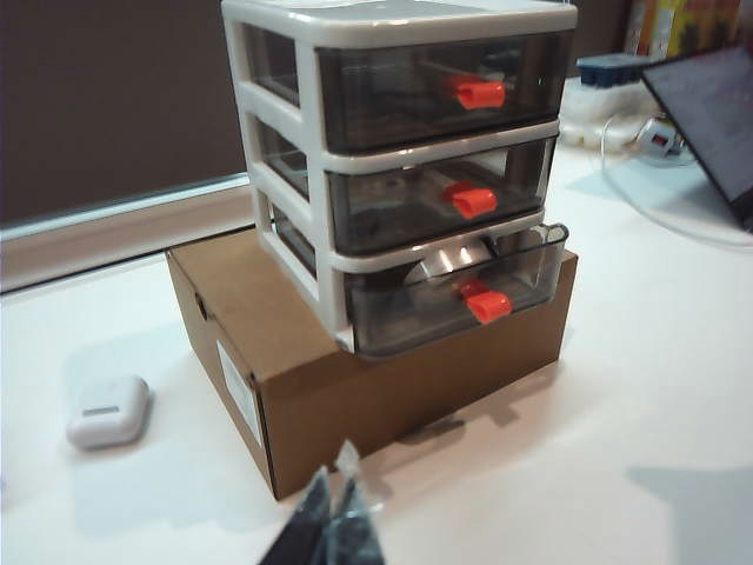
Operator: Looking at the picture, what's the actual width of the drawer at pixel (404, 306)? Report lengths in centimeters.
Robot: 4.6
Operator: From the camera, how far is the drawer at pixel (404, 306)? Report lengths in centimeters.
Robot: 26.3
